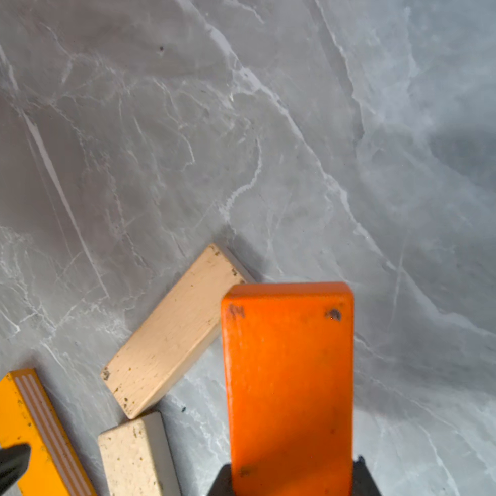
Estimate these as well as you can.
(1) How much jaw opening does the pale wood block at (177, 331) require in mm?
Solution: 32 mm
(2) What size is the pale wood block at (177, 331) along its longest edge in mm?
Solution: 91 mm
